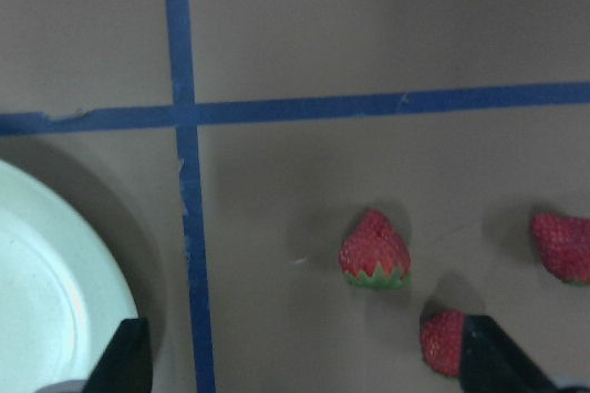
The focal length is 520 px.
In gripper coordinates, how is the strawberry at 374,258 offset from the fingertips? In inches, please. right 1.3, up 0.1, forward 2.7
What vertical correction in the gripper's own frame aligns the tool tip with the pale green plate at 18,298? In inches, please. down 0.9
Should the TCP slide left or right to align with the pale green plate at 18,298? left
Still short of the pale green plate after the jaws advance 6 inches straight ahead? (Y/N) N.
